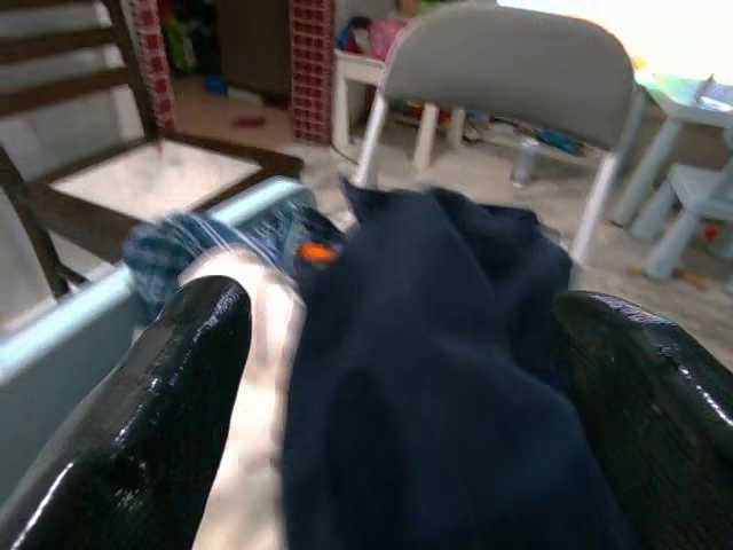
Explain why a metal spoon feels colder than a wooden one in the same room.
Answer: Metal conducts heat away from your hand faster than wood does.
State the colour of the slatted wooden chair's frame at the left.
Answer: Dark brown
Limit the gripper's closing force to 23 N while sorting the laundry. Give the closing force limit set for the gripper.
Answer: The closing force limit is 23 N.
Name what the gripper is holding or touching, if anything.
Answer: Possibly a dark piece of fabric
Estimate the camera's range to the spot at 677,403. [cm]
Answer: approximately 6.4 centimetres
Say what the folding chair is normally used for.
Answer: Sitting on
